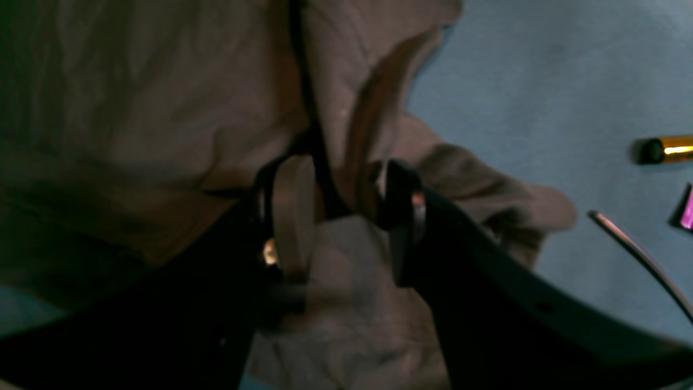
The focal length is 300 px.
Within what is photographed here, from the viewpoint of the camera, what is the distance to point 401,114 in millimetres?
151

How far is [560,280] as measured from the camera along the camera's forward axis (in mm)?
170

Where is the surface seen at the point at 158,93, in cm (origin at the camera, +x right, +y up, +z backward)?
(-11.7, 6.2, -18.2)

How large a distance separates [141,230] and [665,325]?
31.9 centimetres

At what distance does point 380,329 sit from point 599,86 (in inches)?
7.07

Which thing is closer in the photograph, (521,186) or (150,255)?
(521,186)

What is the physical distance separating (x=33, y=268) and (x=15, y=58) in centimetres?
14.2

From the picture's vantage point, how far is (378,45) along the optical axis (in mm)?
162

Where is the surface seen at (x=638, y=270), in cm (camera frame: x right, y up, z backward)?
(16.4, -4.2, -16.5)

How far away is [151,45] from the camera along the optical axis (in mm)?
180

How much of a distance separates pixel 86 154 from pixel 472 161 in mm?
234

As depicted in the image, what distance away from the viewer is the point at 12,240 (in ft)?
0.657

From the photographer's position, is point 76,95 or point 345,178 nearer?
point 345,178

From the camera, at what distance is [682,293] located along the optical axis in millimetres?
163

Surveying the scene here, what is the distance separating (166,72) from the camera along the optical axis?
181 millimetres

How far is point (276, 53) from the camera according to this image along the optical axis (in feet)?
0.567

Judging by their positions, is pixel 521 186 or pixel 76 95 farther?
pixel 76 95

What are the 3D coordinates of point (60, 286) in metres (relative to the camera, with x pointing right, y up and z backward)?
(-0.197, -0.063, -0.201)

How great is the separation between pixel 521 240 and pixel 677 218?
0.295ft

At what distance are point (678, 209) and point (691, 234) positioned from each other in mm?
16

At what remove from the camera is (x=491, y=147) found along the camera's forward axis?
6.53 inches
